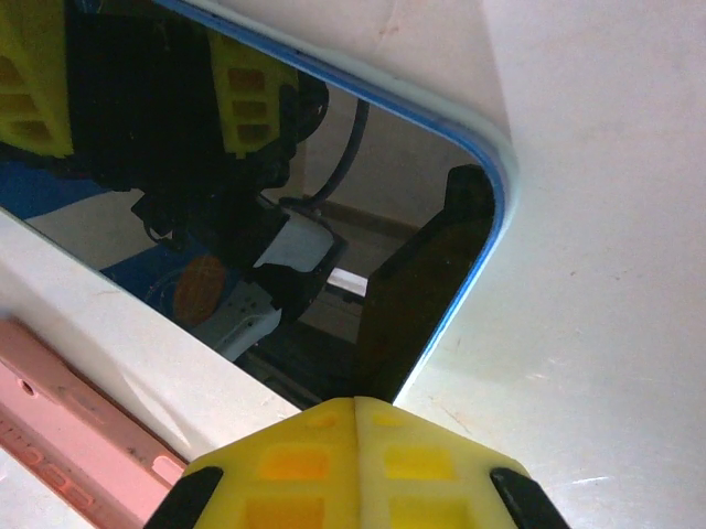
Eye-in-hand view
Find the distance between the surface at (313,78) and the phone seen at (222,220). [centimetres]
That's roughly 4.2 cm.
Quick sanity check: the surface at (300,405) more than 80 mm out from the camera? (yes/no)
Yes.
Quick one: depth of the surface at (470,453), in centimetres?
About 6.8 cm.
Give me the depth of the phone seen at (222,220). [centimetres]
10.6 cm from the camera.
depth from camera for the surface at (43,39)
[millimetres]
Its depth is about 98 mm.
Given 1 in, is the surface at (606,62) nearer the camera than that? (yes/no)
No.
